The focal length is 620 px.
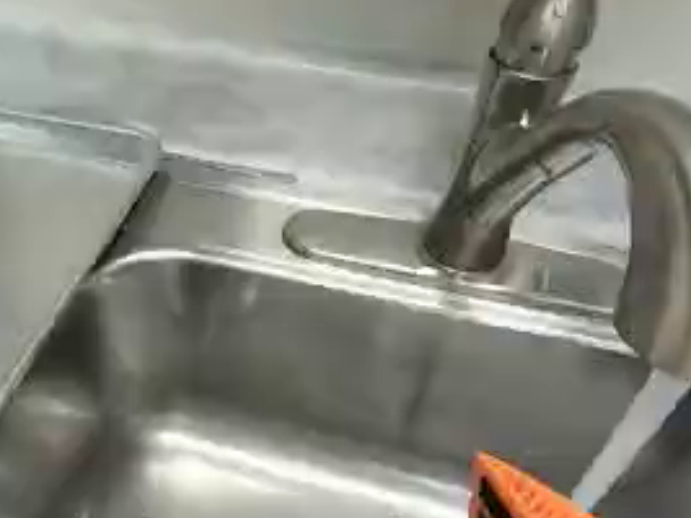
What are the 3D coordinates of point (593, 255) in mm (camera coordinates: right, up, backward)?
(180, -1, -507)

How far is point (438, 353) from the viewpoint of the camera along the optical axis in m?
0.477

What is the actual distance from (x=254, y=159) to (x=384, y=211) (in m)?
0.121

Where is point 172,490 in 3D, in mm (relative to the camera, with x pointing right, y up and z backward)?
(-155, -211, -521)

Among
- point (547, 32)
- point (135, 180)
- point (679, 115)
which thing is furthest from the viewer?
point (135, 180)

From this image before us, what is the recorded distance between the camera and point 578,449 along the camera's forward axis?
502 mm

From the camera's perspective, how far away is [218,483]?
0.534m

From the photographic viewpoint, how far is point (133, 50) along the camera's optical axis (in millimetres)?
505

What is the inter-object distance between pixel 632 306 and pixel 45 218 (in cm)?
41.2

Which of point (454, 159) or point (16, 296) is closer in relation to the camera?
point (16, 296)

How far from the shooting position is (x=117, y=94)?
0.528 metres

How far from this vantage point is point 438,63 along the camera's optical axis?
0.506 m

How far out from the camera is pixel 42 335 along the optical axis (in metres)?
0.359

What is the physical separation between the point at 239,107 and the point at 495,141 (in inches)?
8.82

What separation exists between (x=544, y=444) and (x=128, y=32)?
0.471 meters

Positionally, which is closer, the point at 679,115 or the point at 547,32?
the point at 679,115

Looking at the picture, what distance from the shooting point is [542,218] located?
20.88 inches

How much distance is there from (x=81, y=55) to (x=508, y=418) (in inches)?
18.02

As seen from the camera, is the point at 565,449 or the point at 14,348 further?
the point at 565,449

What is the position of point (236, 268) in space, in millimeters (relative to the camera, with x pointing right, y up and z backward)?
(-83, -8, -462)

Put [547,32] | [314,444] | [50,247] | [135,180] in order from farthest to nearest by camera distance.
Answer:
1. [314,444]
2. [135,180]
3. [50,247]
4. [547,32]

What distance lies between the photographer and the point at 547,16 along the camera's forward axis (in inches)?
14.10

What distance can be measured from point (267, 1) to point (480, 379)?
0.329 m
